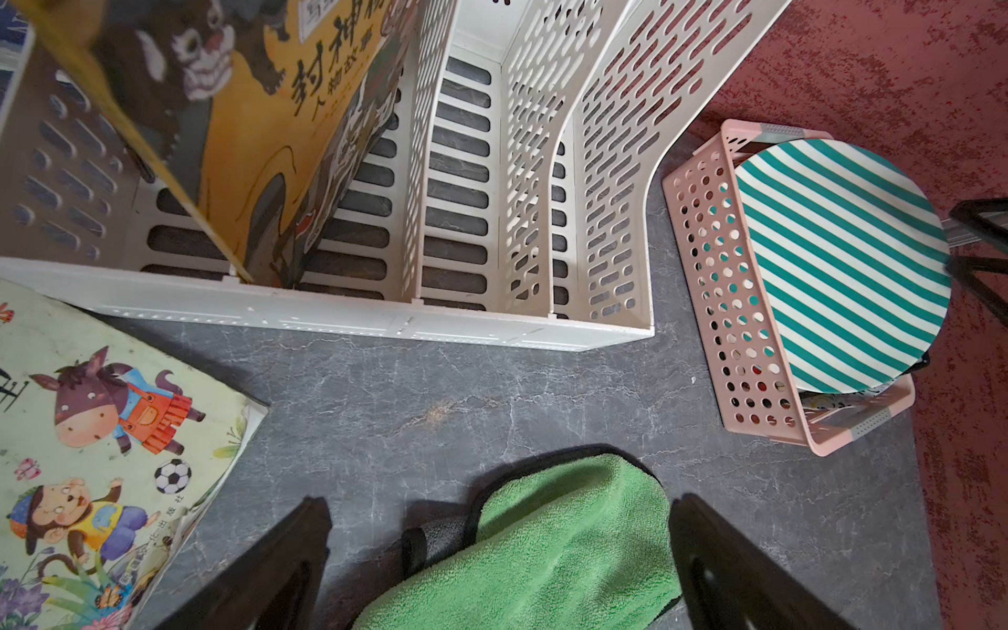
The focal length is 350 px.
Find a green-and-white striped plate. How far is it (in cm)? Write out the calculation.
Position in the image: (845, 226)
Edges: (817, 139), (891, 378)
Apparent span = sqrt((891 - 817)^2 + (378 - 139)^2) = 250 px
Actual span ≈ 24.7 cm
Depth = focal length * actual span / apparent span = 350 * 24.7 / 250 = 34.6 cm
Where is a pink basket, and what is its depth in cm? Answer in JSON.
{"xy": [747, 357], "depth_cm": 33.8}
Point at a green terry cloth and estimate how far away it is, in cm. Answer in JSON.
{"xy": [565, 560], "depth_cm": 26.6}
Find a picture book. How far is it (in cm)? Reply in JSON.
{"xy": [124, 434], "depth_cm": 19.3}
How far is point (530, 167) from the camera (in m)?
0.263
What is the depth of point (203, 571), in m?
0.201
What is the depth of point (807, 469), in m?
0.417
